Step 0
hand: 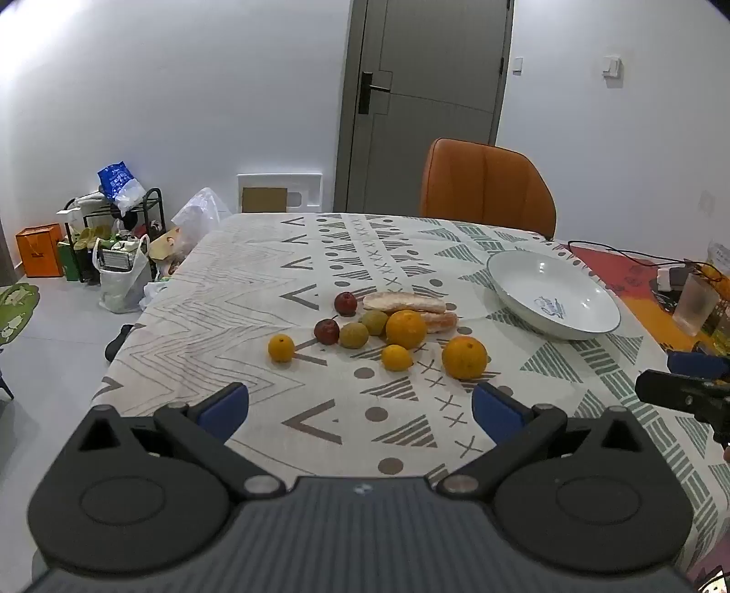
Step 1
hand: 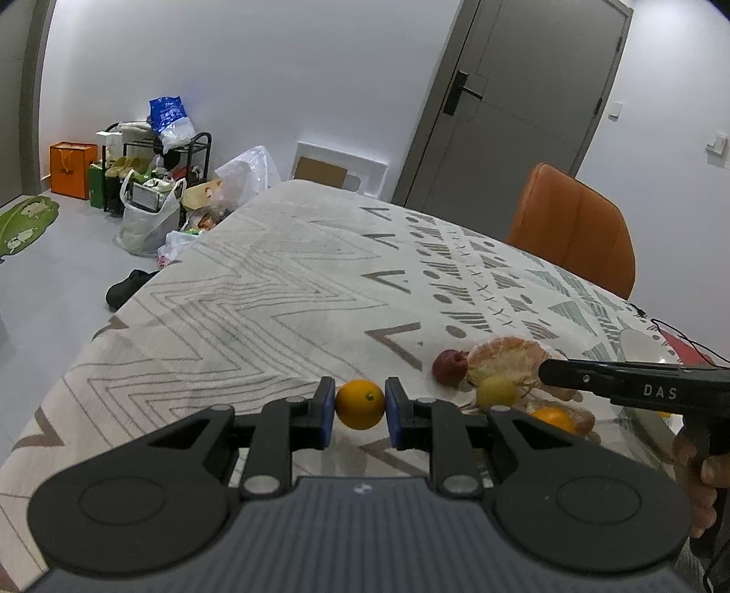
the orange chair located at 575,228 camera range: 0.740 metres.
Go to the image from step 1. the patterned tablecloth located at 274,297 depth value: 0.236 metres.
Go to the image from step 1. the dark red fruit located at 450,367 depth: 0.215 metres.
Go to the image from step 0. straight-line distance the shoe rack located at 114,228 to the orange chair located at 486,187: 1.848 metres.
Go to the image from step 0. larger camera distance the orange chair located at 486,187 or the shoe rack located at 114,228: The shoe rack.
